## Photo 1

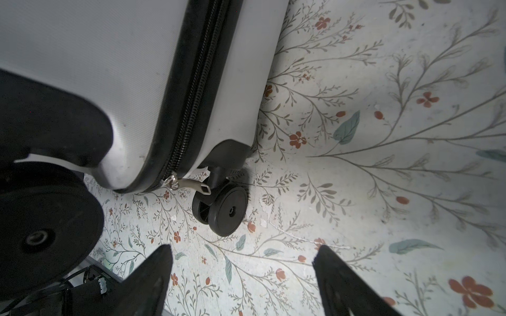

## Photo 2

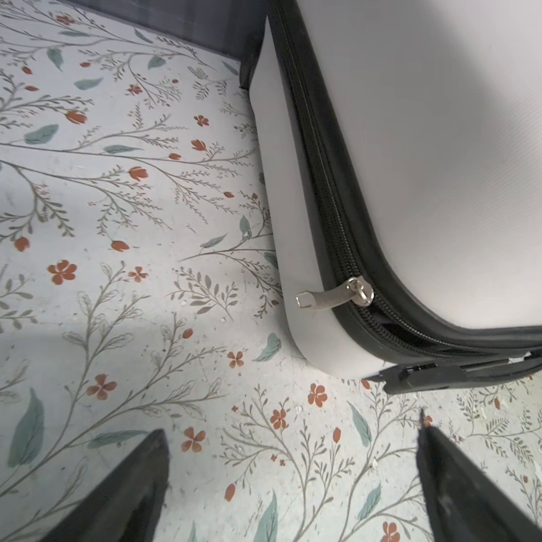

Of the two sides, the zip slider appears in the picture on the right.
